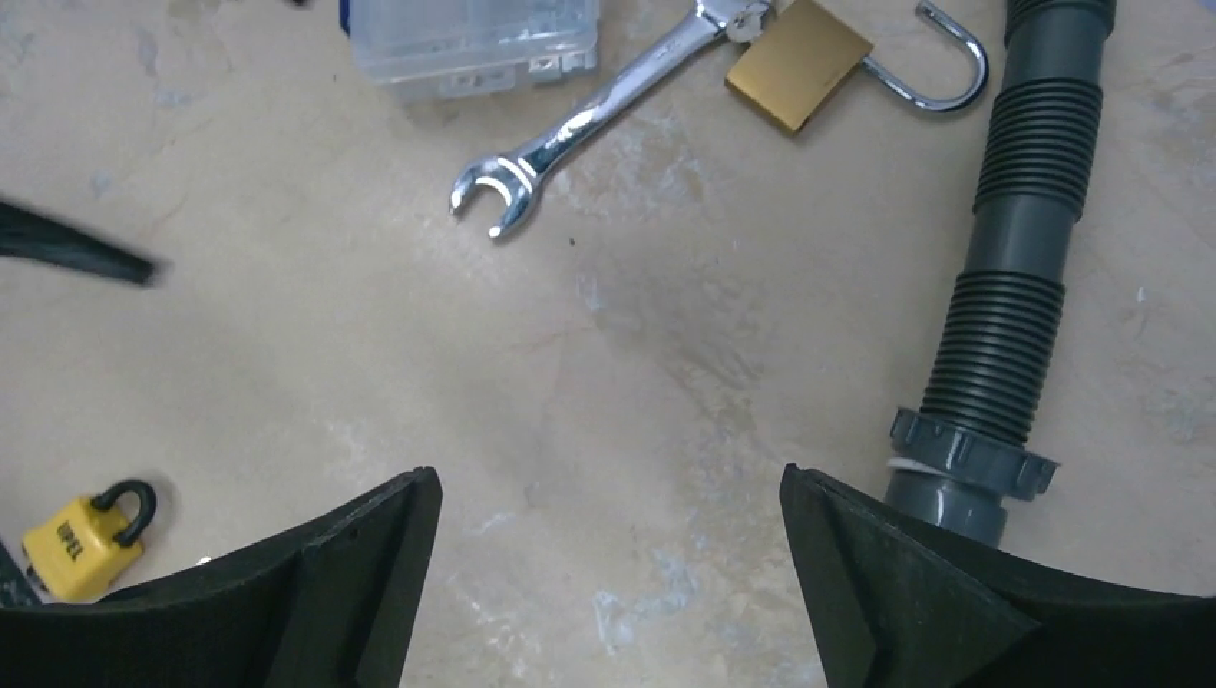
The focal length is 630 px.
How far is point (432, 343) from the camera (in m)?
0.356
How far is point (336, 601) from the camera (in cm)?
9.2
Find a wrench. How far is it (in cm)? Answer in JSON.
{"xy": [512, 172], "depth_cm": 35.8}
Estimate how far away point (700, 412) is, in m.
0.334
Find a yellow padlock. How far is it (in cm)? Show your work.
Location: (82, 545)
Edge pixels: (72, 501), (121, 570)
Span in the image = √((121 − 72)² + (570 − 501)²) = 85 px
Actual span ≈ 4.7 cm
Depth = focal length × actual span / span in the image = 630 × 4.7 / 85 = 34.8 cm
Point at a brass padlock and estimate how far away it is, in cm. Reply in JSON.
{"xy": [808, 50], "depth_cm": 34.2}
